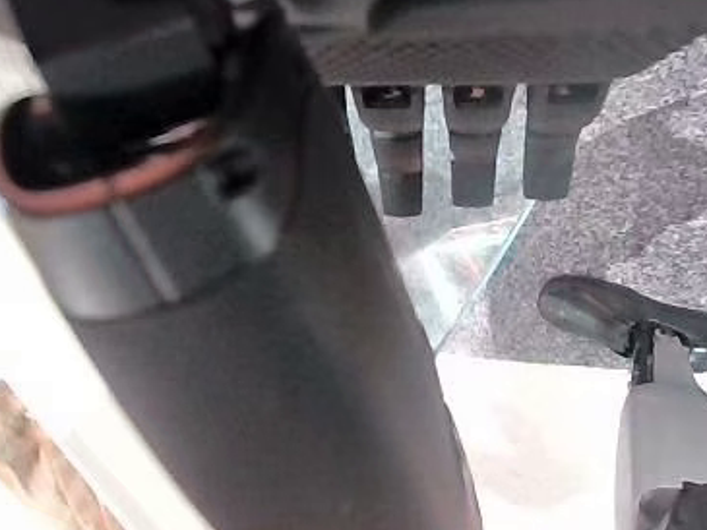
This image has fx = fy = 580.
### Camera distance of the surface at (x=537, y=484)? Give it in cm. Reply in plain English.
Approximately 82.0 cm.

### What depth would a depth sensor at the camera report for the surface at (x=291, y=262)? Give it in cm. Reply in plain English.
About 6.9 cm from the camera.

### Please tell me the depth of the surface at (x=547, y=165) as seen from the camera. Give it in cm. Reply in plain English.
Looks like 13.4 cm.

